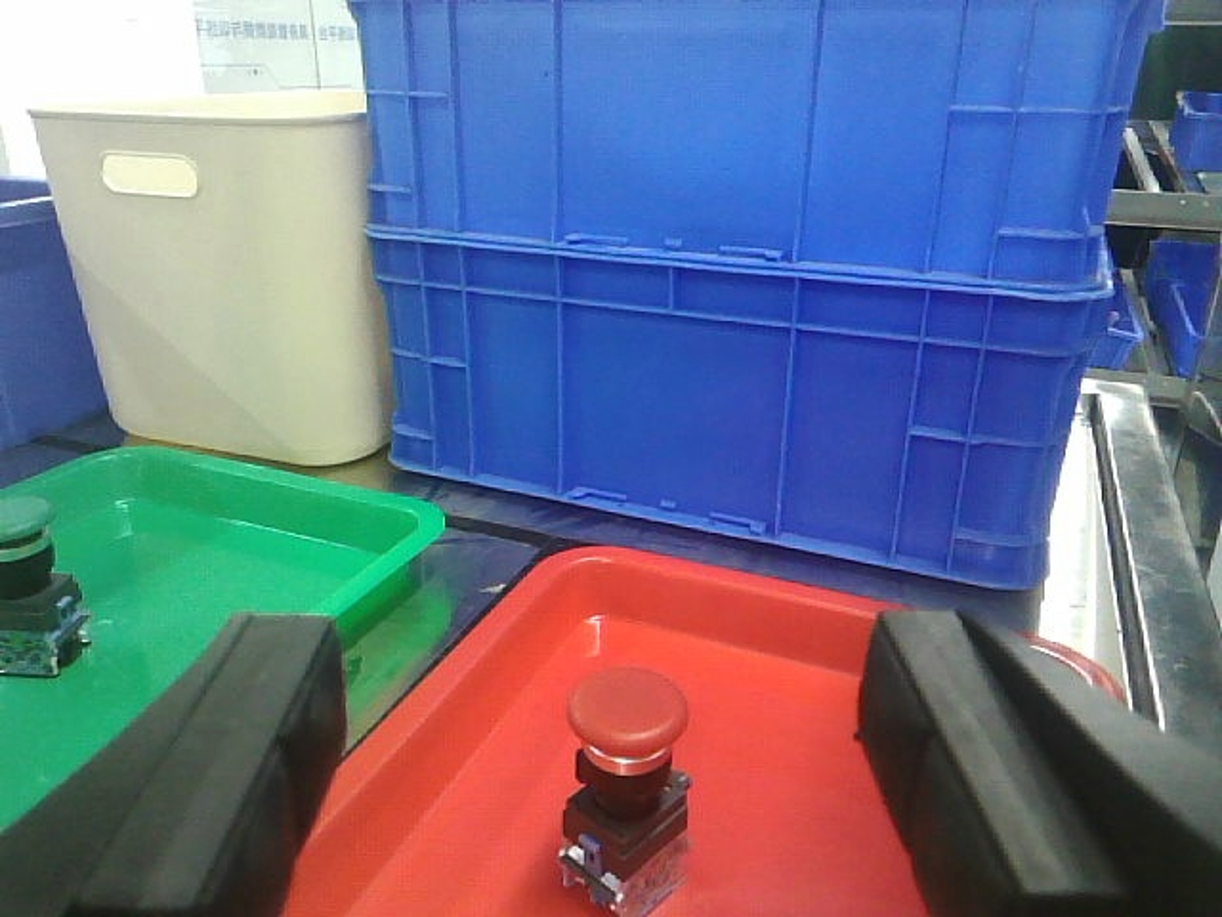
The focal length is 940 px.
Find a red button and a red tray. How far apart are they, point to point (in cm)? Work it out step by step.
Red button: pixel (625, 711), depth ≈ 29.5 cm
Red tray: pixel (440, 822), depth ≈ 35.4 cm
Gap across the image ≈ 9.0 cm
Depth gap = 35.4 - 29.5 = 5.9 cm
Distance = sqrt(gap across the image^2 + depth gap^2) = sqrt(9.0^2 + 5.9^2) = 10.8 cm
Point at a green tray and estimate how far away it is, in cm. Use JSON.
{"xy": [176, 539], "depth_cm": 55.9}
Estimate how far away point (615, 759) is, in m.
0.291
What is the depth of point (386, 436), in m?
0.679
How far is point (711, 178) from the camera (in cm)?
49.4
